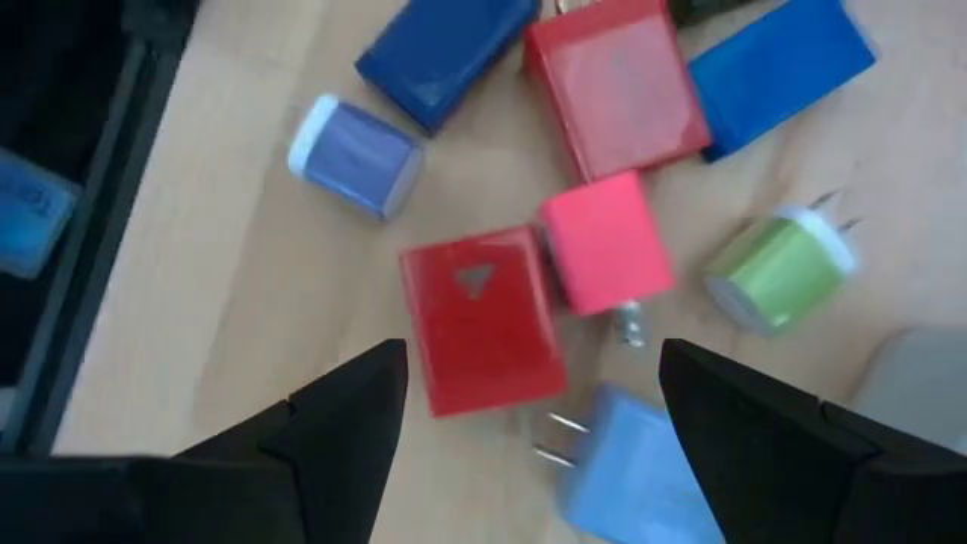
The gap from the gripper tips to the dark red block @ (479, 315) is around 39 mm.
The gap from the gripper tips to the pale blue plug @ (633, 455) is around 61 mm.
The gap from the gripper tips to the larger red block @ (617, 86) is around 89 mm.
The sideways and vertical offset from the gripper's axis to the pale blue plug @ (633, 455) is 33 mm to the right and 46 mm down.
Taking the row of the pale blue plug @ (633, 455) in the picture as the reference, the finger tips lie above it.
